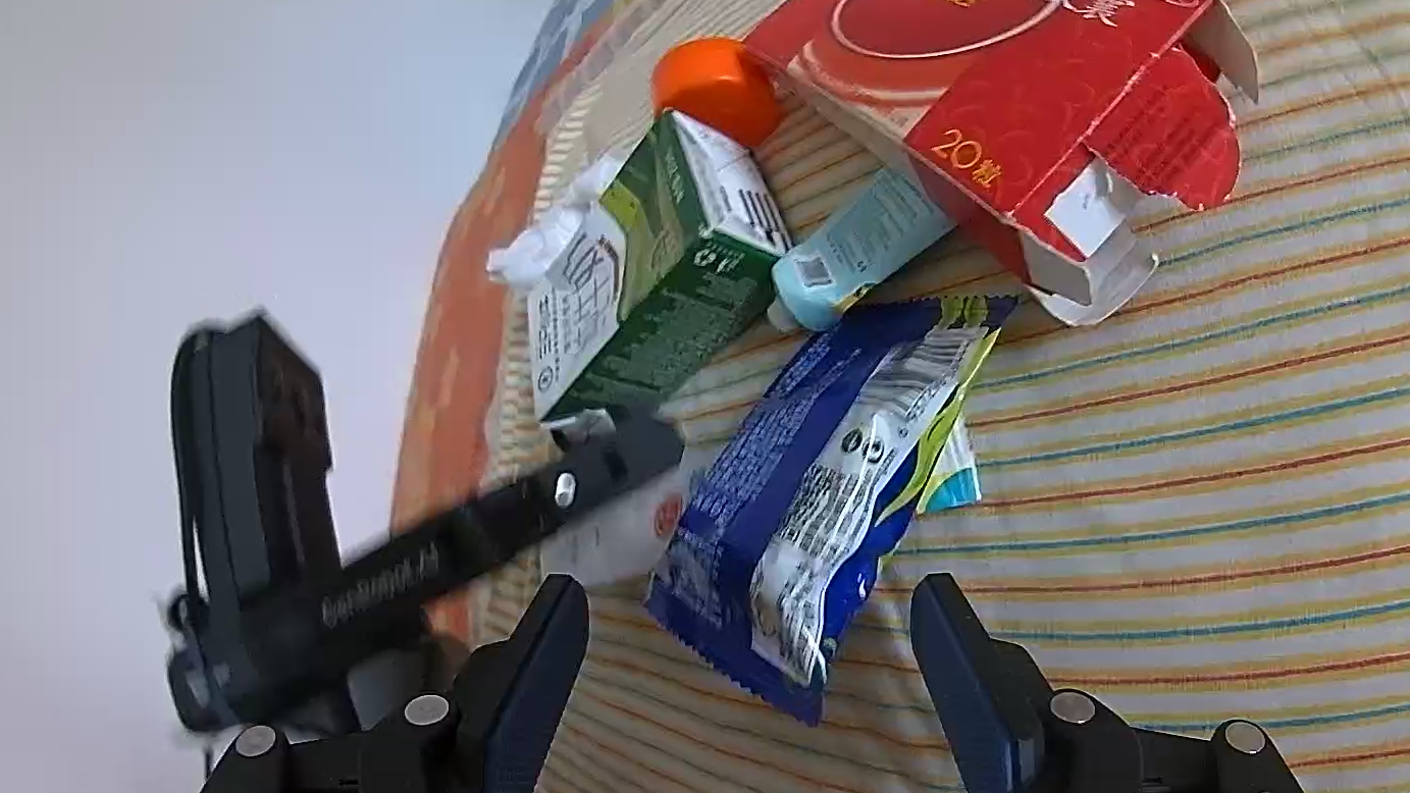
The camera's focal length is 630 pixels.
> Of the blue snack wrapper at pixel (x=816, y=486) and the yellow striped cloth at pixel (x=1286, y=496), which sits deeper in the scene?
blue snack wrapper
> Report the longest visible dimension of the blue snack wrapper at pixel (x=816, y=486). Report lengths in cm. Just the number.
9.8
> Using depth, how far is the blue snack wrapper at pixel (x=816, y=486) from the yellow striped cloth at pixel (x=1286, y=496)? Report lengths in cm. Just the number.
9.5
